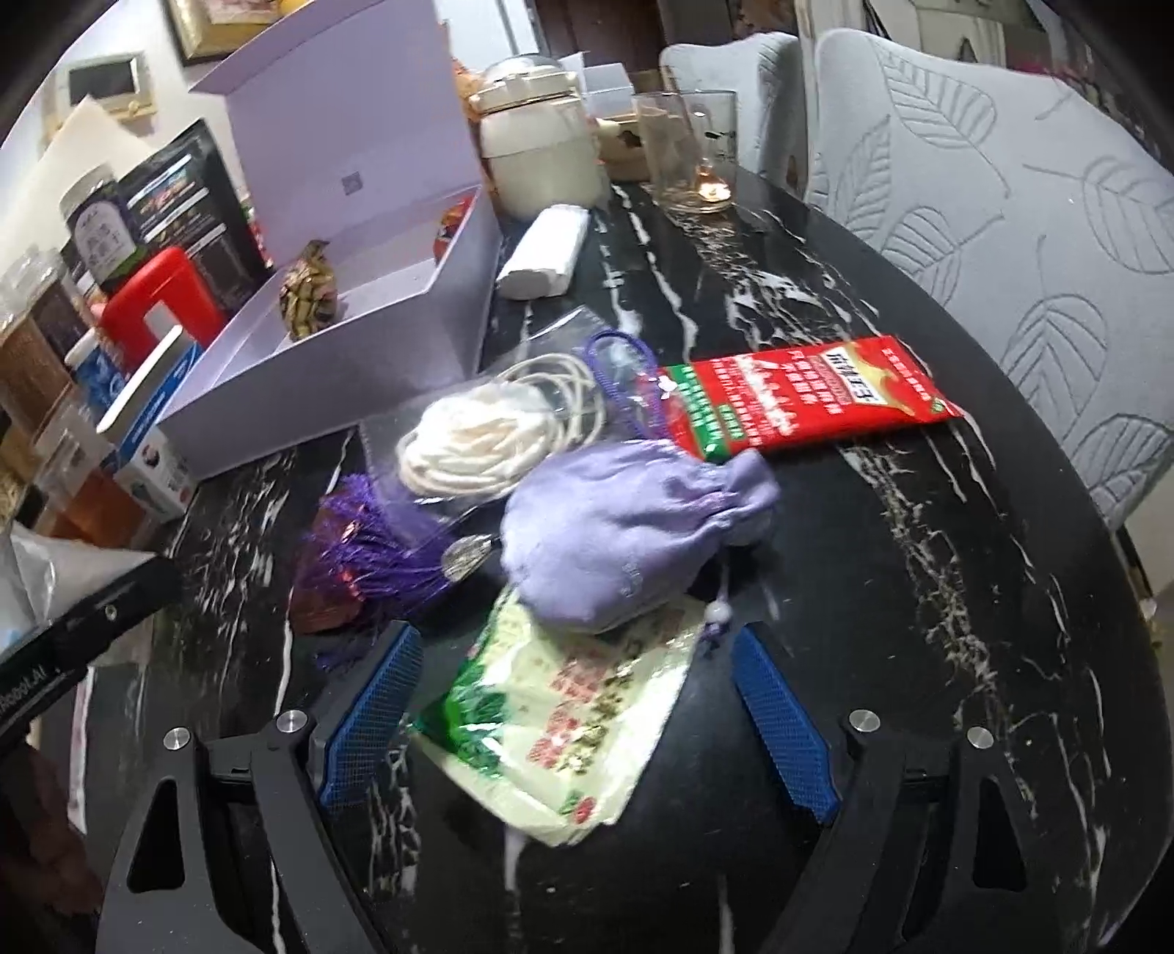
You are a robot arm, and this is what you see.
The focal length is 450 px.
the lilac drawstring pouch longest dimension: 7.4 centimeters
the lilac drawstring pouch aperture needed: 4.7 centimeters
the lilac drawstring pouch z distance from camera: 10.9 centimeters
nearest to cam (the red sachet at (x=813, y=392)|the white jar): the red sachet
